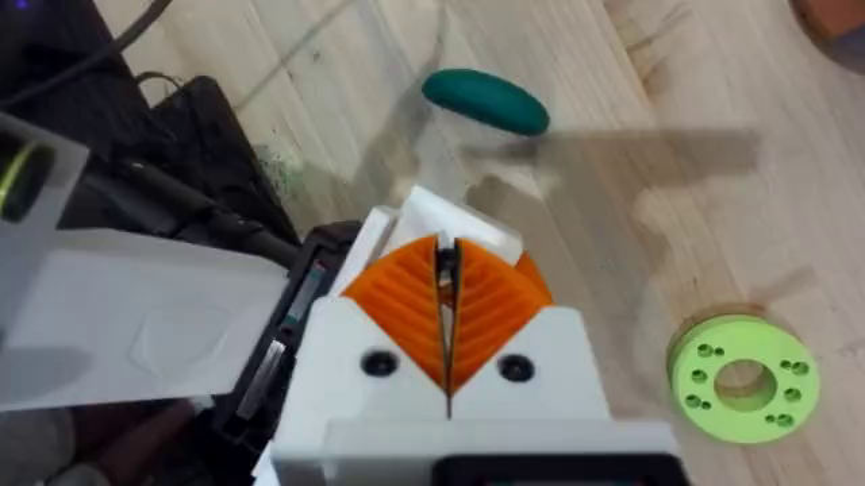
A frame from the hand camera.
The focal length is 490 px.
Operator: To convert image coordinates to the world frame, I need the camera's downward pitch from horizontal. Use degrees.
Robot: 72 degrees
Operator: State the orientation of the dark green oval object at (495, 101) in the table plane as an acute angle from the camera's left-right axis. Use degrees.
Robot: 20 degrees
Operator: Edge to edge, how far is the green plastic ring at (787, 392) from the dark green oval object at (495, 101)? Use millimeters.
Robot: 168 millimeters
